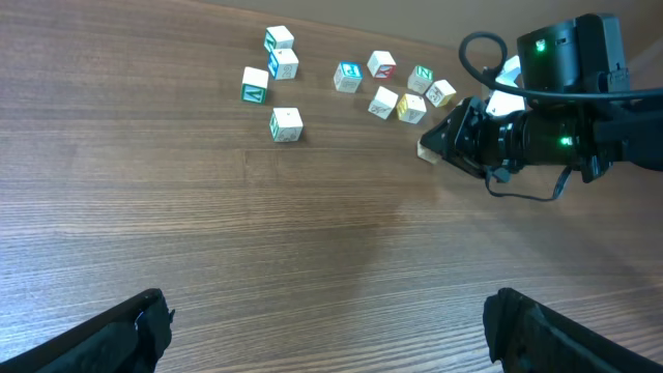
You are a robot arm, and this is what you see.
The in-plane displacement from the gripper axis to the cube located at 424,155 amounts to 0.129 m right and 0.097 m down.
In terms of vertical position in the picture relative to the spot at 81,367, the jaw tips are further up.
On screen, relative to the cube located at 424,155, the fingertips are lower.
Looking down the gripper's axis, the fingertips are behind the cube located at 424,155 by 0.377 m.
